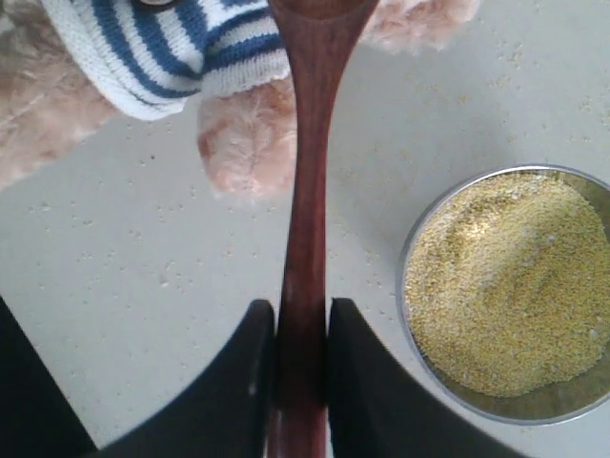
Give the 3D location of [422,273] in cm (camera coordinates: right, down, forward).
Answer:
(6.8, 3.6, 26.7)

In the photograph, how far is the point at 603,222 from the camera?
0.27 m

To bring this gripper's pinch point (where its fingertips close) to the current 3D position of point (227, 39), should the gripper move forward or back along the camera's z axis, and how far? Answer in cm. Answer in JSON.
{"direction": "forward", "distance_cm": 7.4}

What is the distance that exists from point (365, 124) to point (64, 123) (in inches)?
7.20

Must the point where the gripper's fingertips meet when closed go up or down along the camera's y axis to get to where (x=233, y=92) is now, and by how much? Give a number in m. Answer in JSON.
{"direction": "up", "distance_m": 0.080}

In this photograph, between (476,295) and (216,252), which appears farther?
(216,252)

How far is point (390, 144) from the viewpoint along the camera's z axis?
1.024 feet

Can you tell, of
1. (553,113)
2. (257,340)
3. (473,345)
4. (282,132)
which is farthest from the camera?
(553,113)

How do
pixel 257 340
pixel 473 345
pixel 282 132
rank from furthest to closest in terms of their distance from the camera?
pixel 473 345 → pixel 282 132 → pixel 257 340

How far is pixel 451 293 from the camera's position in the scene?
27.0cm

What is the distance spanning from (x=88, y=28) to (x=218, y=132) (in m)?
0.07

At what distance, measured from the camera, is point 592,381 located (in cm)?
26.2

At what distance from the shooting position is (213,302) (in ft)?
1.05

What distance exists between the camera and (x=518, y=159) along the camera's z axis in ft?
1.02

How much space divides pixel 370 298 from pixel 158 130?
7.15 inches

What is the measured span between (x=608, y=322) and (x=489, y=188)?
0.10 metres

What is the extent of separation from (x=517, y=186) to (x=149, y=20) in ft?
0.67

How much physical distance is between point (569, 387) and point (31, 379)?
1.118 ft

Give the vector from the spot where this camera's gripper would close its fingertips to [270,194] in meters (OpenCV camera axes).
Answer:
(-0.013, -0.038, 0.070)

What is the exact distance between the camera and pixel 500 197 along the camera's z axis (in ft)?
0.88

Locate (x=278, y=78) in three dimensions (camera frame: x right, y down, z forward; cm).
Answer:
(-1.0, -5.4, 19.5)

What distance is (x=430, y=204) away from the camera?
31.3 centimetres

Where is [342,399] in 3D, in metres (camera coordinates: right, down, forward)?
(0.007, 0.036, 0.088)

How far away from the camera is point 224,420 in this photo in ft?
0.22

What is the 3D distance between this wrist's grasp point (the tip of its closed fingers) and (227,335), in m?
0.21

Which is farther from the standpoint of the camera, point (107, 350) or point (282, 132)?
point (107, 350)

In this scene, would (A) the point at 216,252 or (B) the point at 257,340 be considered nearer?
(B) the point at 257,340
